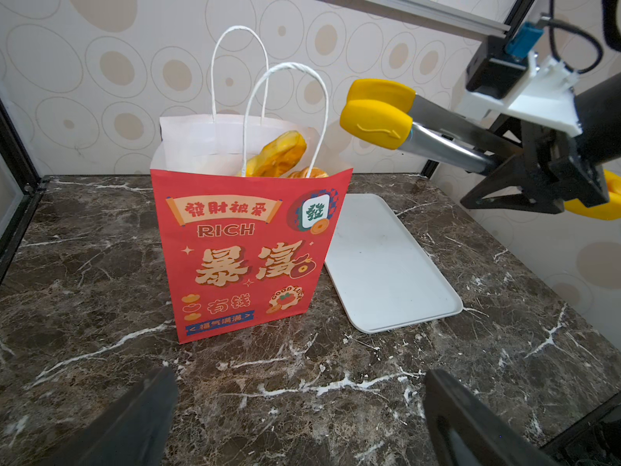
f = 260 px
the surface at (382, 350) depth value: 45 cm.
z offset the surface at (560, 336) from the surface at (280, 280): 20 cm.
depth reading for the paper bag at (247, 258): 33 cm.
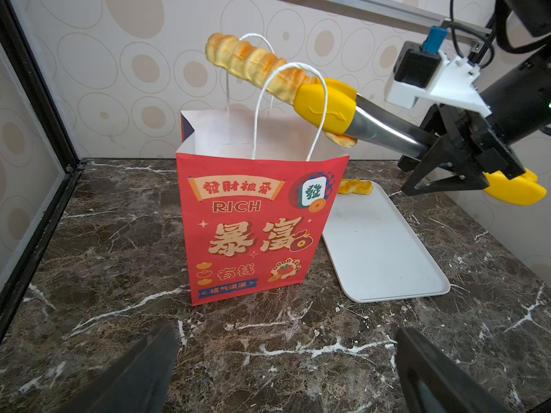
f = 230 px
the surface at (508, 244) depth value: 70 cm.
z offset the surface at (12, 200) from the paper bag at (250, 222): 14 cm.
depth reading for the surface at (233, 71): 26 cm.
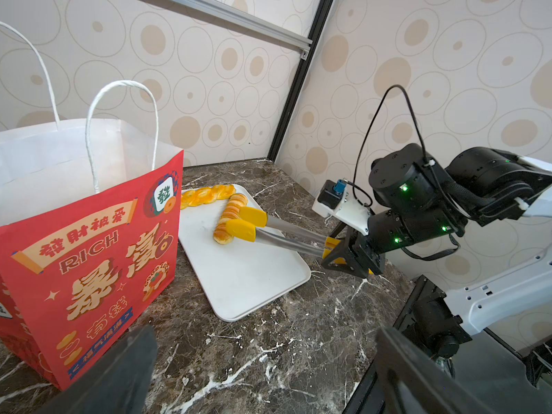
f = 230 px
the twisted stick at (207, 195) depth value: 64 cm.
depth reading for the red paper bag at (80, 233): 21 cm.
